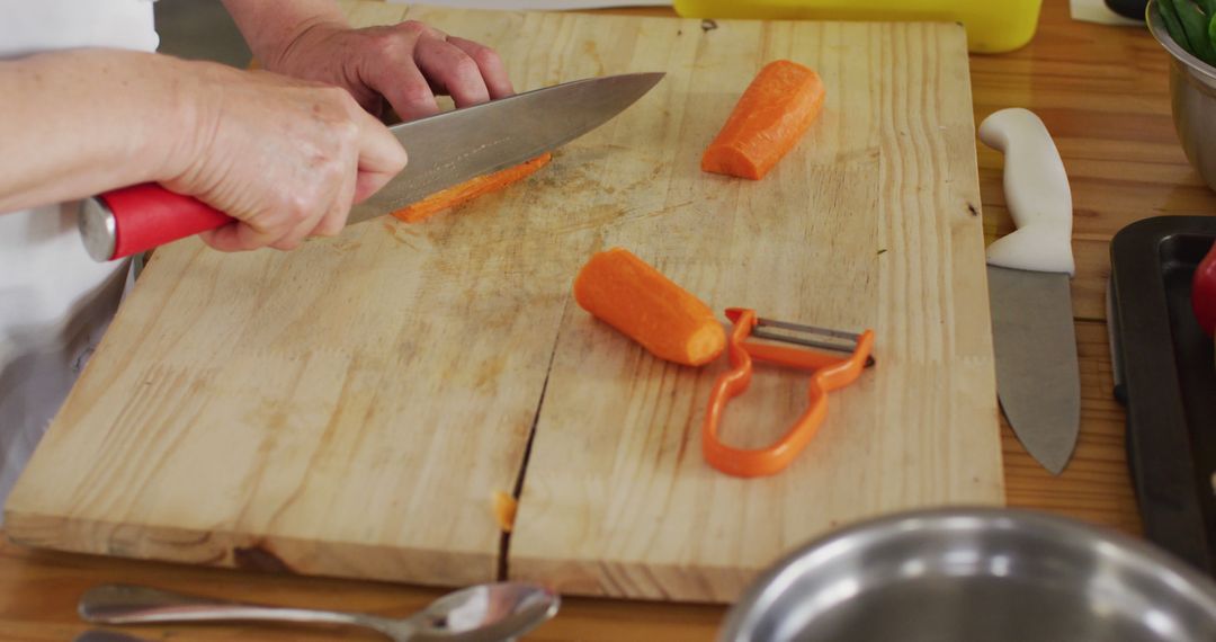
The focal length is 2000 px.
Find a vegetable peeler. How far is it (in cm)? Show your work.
Position in the image: (787, 357)
Edges: (711, 464), (830, 329)
Apparent size = √((830 − 711)² + (464 − 329)²) = 180 px
True size ≈ 9.0 cm
Depth = focal length × true size / apparent size = 2000 × 9.0 / 180 = 100.0 cm
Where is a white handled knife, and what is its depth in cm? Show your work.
Position in the image: (1034, 291)
Edges: (1019, 108), (1052, 473)
Apparent size = √((1052 − 1019)² + (473 − 108)²) = 366 px
True size ≈ 20.0 cm
Depth = focal length × true size / apparent size = 2000 × 20.0 / 366 = 109.3 cm
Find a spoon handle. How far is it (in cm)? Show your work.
Position in the image: (187, 608)
Edges: (80, 600), (367, 623)
Apparent size = √((367 − 80)² + (623 − 600)²) = 288 px
True size ≈ 13.3 cm
Depth = focal length × true size / apparent size = 2000 × 13.3 / 288 = 92.4 cm
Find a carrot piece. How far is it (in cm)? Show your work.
Position in the image: (470, 189)
Edges: (396, 216), (552, 154)
Apparent size = √((552 − 396)² + (216 − 154)²) = 168 px
True size ≈ 9.7 cm
Depth = focal length × true size / apparent size = 2000 × 9.7 / 168 = 115.5 cm
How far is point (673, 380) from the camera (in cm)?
102.7
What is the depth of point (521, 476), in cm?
97.9
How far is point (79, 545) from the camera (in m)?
0.968
